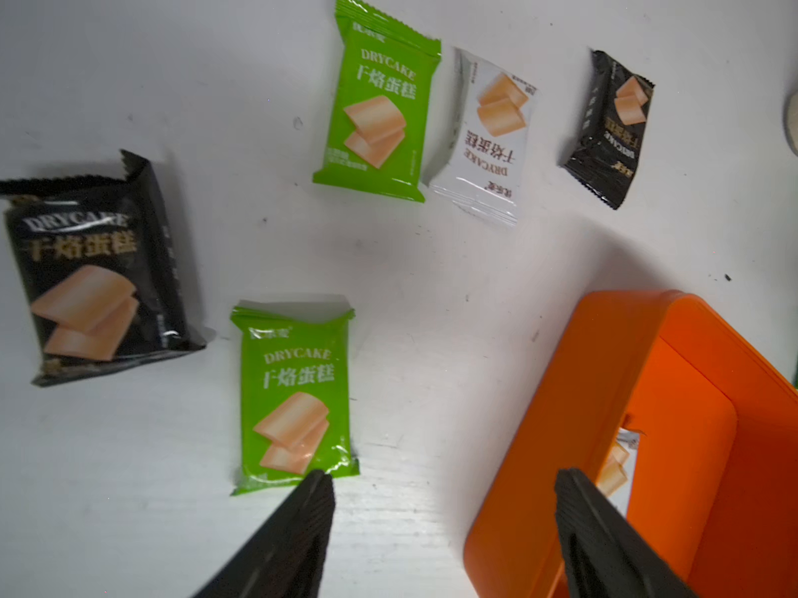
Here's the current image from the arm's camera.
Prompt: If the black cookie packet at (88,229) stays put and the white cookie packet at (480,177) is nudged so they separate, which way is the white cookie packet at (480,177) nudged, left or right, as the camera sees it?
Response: right

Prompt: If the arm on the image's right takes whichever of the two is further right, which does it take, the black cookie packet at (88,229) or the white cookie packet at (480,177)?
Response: the white cookie packet

